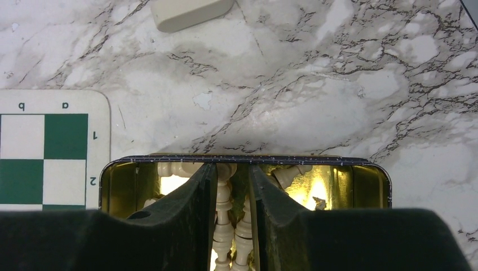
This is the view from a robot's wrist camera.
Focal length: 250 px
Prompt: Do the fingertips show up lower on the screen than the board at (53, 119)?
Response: Yep.

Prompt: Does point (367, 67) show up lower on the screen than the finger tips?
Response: Nope.

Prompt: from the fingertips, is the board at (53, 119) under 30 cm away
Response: Yep.

